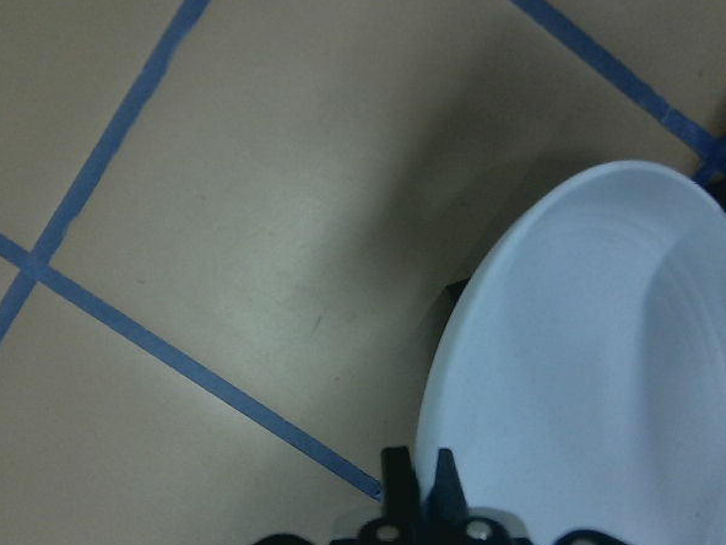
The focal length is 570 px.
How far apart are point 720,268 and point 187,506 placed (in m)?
0.271

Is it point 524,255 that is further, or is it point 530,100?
point 530,100

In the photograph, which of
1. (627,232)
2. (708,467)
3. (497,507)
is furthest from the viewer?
(708,467)

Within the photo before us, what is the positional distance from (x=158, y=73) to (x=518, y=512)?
23.6 cm

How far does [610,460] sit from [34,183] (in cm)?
28.3

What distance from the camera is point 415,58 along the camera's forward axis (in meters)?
0.255

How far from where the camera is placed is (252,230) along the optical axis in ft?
0.876

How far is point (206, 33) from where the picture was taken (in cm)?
25.3

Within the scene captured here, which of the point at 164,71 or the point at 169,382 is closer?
the point at 164,71

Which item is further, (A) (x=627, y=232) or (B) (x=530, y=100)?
(B) (x=530, y=100)

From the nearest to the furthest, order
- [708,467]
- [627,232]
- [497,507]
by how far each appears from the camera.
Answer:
[497,507] < [627,232] < [708,467]

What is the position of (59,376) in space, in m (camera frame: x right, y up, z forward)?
(-0.147, -0.050, 0.277)

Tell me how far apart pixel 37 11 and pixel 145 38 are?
0.048 meters

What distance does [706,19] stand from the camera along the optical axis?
25.2cm

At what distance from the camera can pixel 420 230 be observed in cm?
26.7

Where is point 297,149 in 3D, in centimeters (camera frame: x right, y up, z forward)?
(-3.0, 5.6, 26.1)

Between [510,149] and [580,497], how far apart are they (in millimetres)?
154

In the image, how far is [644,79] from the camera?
10.09 inches

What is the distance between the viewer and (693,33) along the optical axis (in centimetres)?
25.3

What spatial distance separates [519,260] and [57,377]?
22.5 centimetres

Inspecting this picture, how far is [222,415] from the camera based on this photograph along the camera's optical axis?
28.1 centimetres

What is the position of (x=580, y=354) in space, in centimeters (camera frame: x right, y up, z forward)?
(8.8, -3.3, 22.8)

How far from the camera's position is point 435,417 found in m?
0.159
